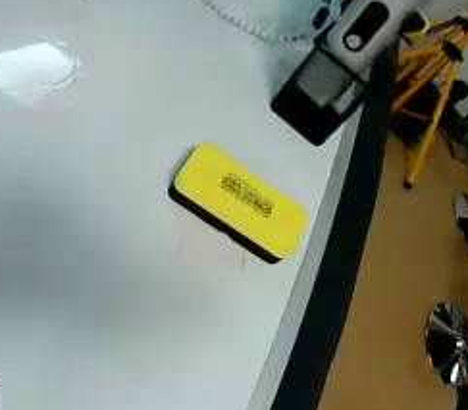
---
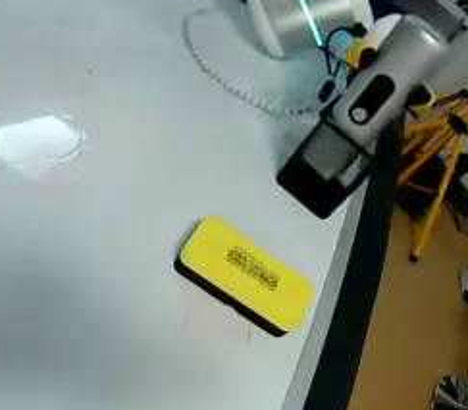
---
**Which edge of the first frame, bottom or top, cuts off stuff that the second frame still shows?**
Top.

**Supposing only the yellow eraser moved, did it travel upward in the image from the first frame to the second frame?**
No.

